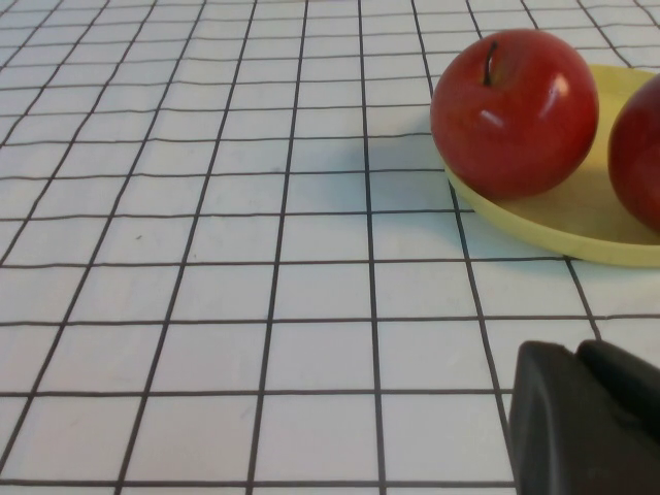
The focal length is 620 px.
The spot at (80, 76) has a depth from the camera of 49cm.
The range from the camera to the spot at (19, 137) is 43cm.
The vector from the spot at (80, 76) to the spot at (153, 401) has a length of 33cm.
